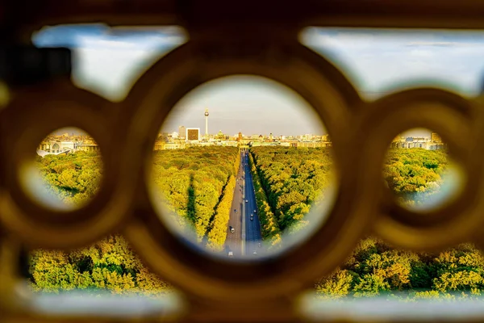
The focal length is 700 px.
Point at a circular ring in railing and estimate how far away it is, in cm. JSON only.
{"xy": [336, 123], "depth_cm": 43.6}
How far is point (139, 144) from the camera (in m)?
0.437
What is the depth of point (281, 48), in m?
0.435
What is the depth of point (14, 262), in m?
0.447
